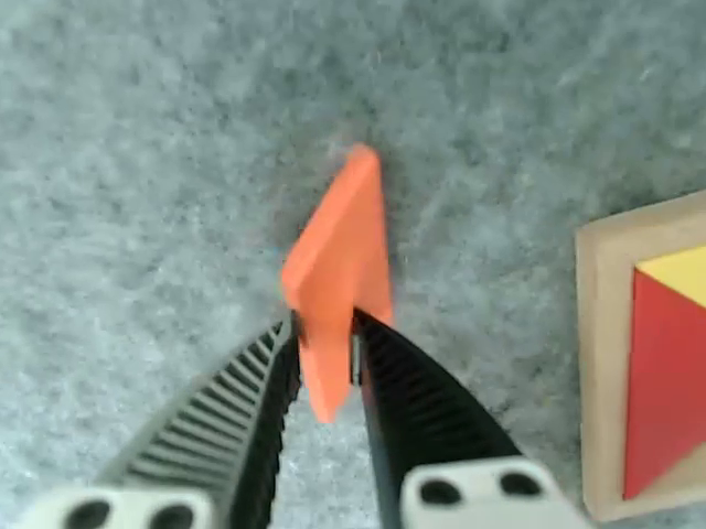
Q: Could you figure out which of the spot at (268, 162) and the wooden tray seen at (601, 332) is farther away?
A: wooden tray seen at (601, 332)
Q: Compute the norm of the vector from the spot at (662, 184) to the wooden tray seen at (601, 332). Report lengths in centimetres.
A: 4.1
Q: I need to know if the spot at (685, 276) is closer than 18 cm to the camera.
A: yep
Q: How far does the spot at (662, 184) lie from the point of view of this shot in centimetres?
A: 11.8
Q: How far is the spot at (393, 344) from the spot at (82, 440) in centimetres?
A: 10.4
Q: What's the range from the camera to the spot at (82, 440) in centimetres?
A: 15.0
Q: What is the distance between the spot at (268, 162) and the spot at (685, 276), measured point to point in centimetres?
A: 10.6
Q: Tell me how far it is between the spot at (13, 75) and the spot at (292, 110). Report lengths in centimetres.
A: 5.6
